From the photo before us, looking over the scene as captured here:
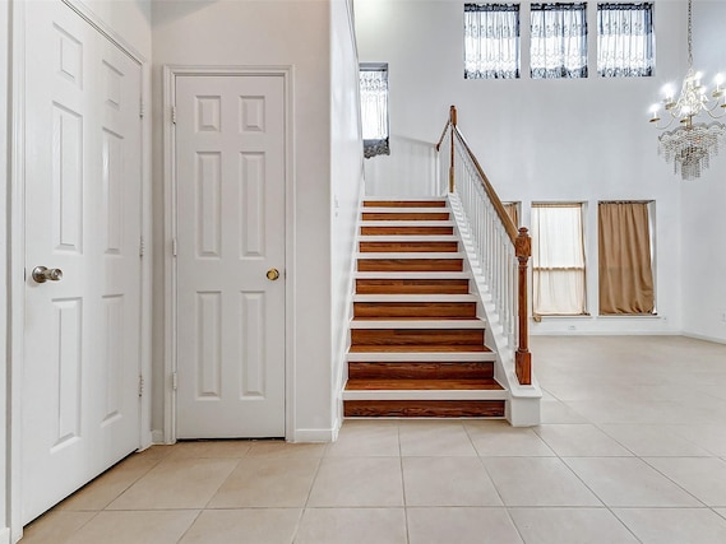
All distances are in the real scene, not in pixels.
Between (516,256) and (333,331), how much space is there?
1.28 meters

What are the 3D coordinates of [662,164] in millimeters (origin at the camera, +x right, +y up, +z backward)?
(4675, 1671, -6696)

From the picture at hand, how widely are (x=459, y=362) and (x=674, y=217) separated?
579 cm

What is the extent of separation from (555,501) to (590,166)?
632cm

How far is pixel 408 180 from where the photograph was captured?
7.00 meters

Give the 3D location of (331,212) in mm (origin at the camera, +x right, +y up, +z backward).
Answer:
(-176, 334, -2421)

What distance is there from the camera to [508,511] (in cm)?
167

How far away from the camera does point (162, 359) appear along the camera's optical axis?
238 centimetres

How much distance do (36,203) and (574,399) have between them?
11.1 feet

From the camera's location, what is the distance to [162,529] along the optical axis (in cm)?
158

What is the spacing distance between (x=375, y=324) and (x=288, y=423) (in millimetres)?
1075

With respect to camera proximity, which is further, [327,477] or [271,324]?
[271,324]

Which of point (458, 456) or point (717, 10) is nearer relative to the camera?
point (458, 456)

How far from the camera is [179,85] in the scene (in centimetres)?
241

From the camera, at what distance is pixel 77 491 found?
187 cm

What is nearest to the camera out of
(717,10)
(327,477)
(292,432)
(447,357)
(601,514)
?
(601,514)

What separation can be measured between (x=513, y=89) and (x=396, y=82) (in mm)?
1890

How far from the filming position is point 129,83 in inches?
88.1

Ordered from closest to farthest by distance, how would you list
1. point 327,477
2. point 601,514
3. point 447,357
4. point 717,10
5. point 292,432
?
point 601,514, point 327,477, point 292,432, point 447,357, point 717,10

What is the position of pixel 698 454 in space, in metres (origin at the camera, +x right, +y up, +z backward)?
(1.71, -0.93, -2.19)

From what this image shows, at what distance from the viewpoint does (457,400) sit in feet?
8.95

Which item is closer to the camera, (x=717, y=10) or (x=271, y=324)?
(x=271, y=324)

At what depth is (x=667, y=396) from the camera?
3.23 meters
